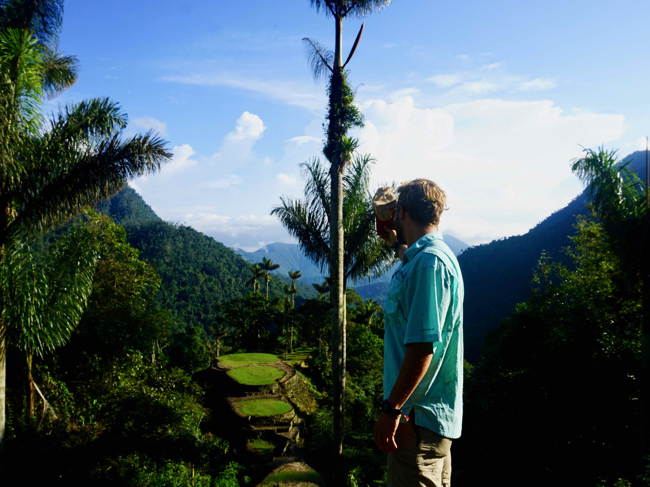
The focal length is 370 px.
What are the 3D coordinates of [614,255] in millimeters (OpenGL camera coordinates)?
(6217, -255, -7738)

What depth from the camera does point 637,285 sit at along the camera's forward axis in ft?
25.3

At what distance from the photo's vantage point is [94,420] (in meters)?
8.49

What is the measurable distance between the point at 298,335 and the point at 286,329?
126 centimetres

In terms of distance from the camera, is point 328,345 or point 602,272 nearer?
point 602,272

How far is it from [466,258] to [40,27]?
65977 mm

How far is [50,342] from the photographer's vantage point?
6739mm

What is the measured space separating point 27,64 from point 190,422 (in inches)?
304

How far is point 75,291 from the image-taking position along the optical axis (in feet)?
23.7

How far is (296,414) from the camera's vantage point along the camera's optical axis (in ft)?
48.5

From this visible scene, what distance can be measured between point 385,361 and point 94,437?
29.3 ft

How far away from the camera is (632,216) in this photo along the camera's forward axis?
7262 millimetres

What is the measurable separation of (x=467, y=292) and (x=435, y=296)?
188 feet

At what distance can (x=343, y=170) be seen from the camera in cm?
892

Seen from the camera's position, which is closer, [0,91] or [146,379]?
[0,91]

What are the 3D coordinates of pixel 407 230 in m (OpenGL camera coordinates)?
(0.45, 0.07, -2.01)

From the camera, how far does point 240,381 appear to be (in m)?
14.9

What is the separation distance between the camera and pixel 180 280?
73.1m

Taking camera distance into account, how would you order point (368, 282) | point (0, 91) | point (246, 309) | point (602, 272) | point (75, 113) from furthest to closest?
point (246, 309)
point (602, 272)
point (368, 282)
point (75, 113)
point (0, 91)

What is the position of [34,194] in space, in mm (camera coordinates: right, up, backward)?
(-4957, 832, -6548)

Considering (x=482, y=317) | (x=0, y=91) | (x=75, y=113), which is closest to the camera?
(x=0, y=91)

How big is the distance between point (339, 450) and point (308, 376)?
1405 cm

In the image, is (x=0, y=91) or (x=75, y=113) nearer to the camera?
(x=0, y=91)
